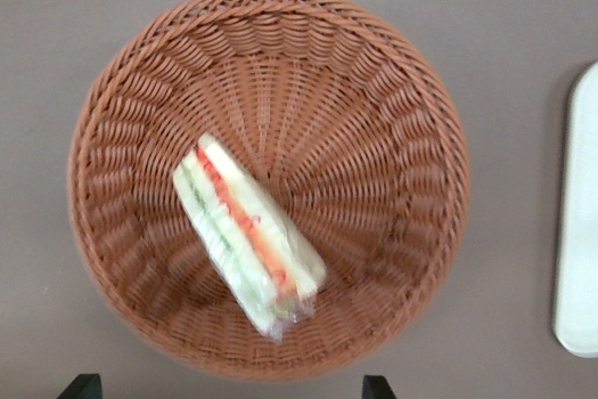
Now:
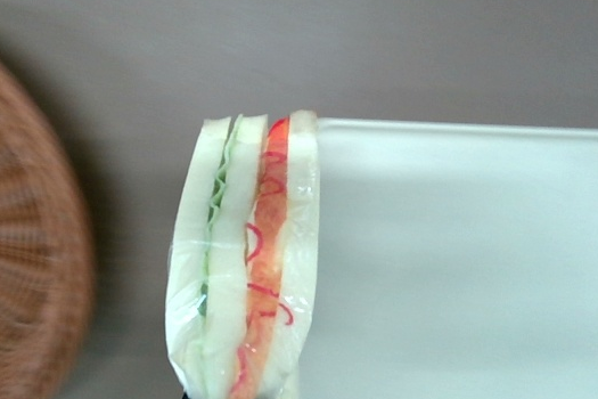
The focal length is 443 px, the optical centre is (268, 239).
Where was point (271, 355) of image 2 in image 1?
moved
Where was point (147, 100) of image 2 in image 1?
[463, 62]
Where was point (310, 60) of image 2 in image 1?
[592, 8]
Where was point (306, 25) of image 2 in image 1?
out of view
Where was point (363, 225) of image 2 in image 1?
out of view
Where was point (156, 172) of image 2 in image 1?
[469, 119]
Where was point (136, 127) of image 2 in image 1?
[454, 85]
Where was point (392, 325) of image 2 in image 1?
out of view
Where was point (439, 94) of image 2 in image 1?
out of view
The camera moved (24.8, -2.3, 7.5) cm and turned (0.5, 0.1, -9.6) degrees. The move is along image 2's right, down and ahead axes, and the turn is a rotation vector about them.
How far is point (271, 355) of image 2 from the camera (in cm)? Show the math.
Match in image 1: it moved, so can't triangulate
Depth: about 12.8 cm
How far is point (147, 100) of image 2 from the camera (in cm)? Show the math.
Match in image 1: (463, 62)
Lens distortion: small
Corrected for the turn = (463, 62) rotated by (-0.5, -0.1, 9.6) degrees = (488, 101)
Disparity in x = 488 - 147 = 341 px
Pixels from centre = 488 - 268 = 220 px
Depth = (focal length * move right - pixels from centre * move ahead) / disparity = (443 * 24.8 - 220 * 7.5) / 341 = (10986.4 - 1650) / 341 = 9336.4 / 341 = 27.4 cm
